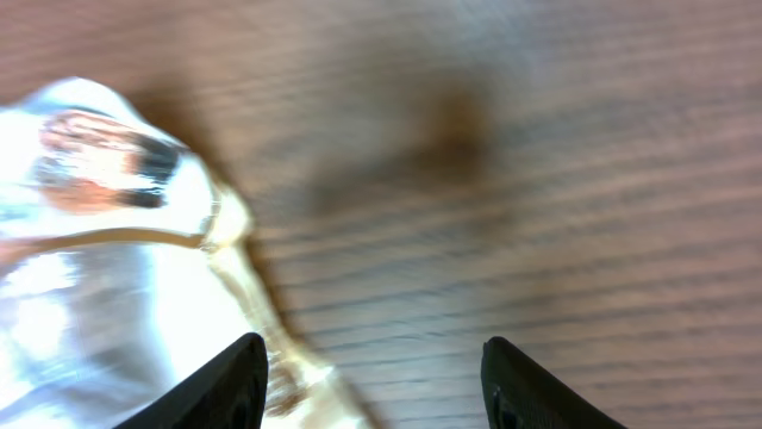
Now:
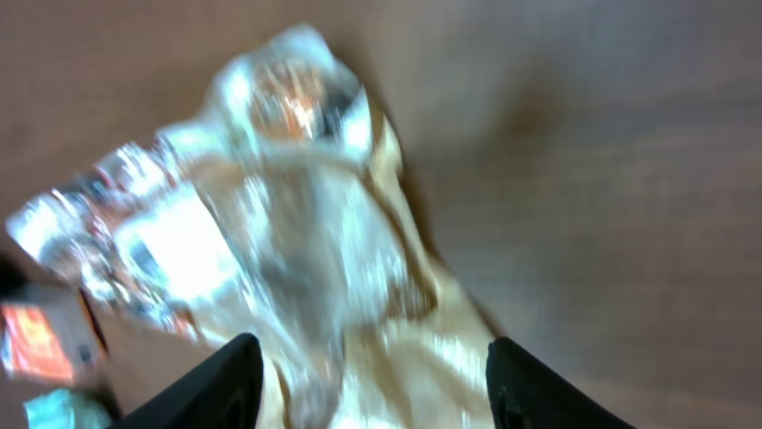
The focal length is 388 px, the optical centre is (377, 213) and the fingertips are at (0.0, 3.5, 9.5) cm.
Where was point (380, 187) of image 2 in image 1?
[218, 262]
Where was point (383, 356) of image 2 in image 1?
out of view
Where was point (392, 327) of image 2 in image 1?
out of view
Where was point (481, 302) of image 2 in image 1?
[364, 391]
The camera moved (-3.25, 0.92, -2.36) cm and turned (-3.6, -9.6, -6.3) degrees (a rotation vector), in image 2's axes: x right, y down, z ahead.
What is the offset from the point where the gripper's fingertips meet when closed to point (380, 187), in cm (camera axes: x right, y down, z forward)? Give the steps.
Match in image 1: (218, 262)
Lens distortion: small
Without the rotation = (218, 262) rotated by (3.6, 9.6, 6.3) degrees = (287, 222)
Disparity in x = 287 − 380 = -93 px
Pixels from centre = 287 − 377 = -90 px
Depth = (focal length × move right − pixels from centre × move ahead) ÷ disparity = (388 × (-3.25) − (-90) × (-2.36)) ÷ (-93) = (-1261 − 212.4) ÷ (-93) = -1473.4 ÷ (-93) = 15.8 cm
Right of the camera = (x − centre x) × depth ÷ focal length = (380 − 377) × 15.8 ÷ 388 = 0.1 cm
Down from the camera = (y − centre y) × depth ÷ focal length = (187 − 213) × 15.8 ÷ 388 = -1.1 cm
From the fingertips = (right, down, depth) − fingertips = (0.1, -1.1, 15.8) − (0.0, 3.5, 9.5) = (0.1, -4.6, 6.3) cm
Between the fingers? no
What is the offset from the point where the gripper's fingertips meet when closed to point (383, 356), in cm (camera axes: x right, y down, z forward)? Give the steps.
Match in image 1: out of view, so can't triangulate
Depth by eye ≈ 17.1 cm
Right of the camera = (x − centre x) × depth ÷ focal length = (383 − 377) × 17.1 ÷ 388 = 0.3 cm
Down from the camera = (y − centre y) × depth ÷ focal length = (356 − 213) × 17.1 ÷ 388 = 6.3 cm
From the fingertips = (right, down, depth) − fingertips = (0.3, 6.3, 17.1) − (0.0, 3.5, 9.5) = (0.3, 2.8, 7.6) cm
Between the fingers? no
